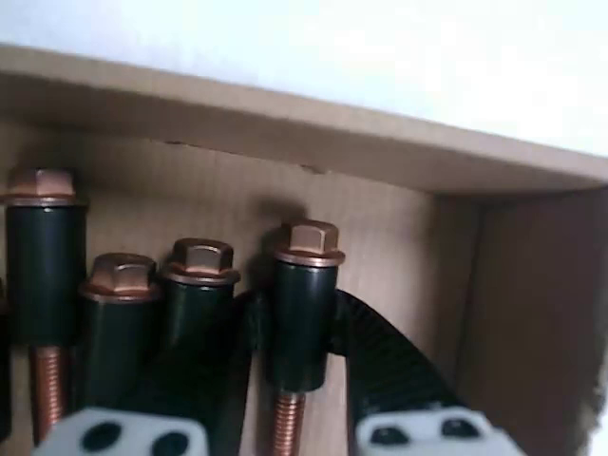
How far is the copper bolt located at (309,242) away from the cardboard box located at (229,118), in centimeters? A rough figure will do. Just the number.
4
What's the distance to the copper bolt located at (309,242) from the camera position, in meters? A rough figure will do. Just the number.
0.11
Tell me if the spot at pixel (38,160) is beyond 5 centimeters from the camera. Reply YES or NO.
YES
